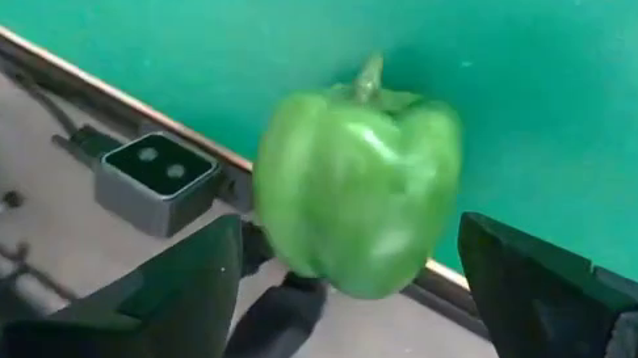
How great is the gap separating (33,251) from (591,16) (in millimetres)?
443

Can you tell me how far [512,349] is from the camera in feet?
0.28

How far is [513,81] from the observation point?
176 mm

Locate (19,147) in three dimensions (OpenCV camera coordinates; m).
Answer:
(-0.235, -0.025, 0.326)

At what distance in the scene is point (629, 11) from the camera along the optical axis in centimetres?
15.4

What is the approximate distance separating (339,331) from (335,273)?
0.12 meters

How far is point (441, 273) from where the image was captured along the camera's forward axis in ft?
0.72

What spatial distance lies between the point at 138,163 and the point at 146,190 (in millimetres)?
20

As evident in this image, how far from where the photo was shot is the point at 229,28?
0.21 metres

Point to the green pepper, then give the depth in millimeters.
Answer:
[357,194], 140 millimeters

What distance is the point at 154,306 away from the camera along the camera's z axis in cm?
6.2

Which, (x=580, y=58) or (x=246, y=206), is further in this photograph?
(x=246, y=206)

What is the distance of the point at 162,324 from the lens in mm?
63

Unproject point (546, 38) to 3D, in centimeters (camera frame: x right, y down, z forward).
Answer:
(9.0, -5.6, 16.6)

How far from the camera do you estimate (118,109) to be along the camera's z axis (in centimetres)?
26.5

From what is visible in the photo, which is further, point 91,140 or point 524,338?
point 91,140

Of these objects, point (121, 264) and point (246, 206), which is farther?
point (121, 264)

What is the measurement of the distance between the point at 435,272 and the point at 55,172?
0.924 feet
